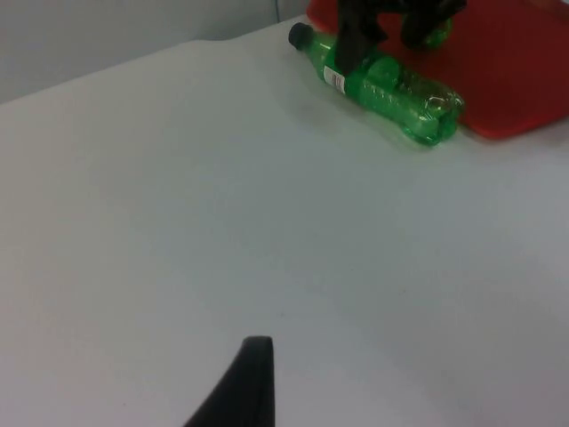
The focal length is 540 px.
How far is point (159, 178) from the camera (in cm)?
57.3
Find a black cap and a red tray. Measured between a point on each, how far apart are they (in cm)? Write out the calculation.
Black cap: at (300, 33), depth ≈ 66.1 cm
Red tray: at (502, 57), depth ≈ 65.3 cm
Difference across the image ≈ 24.1 cm
Depth difference = 66.1 - 65.3 = 0.8 cm
Total distance = √(difference across the image² + depth difference²) = √(24.1² + 0.8²) = 24.1 cm
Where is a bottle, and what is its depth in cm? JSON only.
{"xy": [386, 88], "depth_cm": 56.7}
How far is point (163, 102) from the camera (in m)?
0.660
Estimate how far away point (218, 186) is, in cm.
55.8
